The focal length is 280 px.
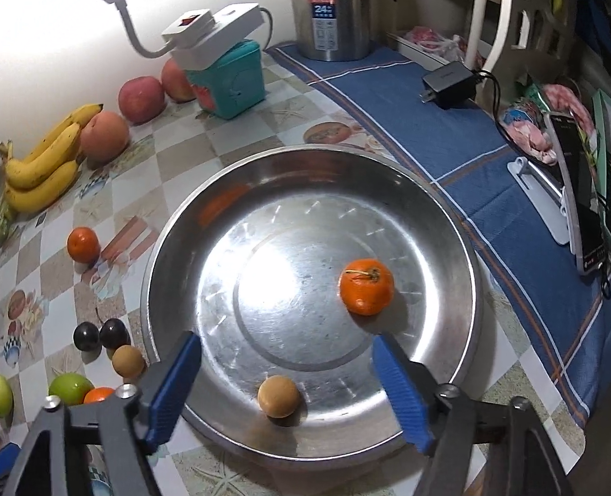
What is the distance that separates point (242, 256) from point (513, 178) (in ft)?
0.998

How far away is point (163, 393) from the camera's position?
0.065 metres

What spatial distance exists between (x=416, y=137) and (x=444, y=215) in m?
0.134

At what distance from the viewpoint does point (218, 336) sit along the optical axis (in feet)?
0.616

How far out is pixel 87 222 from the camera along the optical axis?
25.3cm

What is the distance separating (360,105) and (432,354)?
0.286 metres

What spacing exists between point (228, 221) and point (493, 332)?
0.235 m

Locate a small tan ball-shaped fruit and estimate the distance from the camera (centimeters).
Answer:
(278, 396), 14.6 centimeters

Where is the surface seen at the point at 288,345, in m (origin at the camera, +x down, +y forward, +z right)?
(0.067, 0.184, -0.011)

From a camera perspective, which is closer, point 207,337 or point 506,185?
point 207,337

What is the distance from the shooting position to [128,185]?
27.1cm

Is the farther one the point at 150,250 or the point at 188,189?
the point at 188,189

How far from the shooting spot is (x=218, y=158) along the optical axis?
0.900 feet

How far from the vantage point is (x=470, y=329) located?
14.7 cm

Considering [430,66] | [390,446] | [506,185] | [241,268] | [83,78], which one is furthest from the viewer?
[430,66]

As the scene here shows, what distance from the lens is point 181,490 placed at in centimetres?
12.9

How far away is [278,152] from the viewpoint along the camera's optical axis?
8.90 inches

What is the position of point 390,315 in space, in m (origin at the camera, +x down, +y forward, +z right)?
(0.047, 0.188, 0.061)

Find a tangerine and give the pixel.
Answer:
(367, 287)

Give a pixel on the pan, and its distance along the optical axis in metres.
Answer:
(177, 264), 0.198 metres
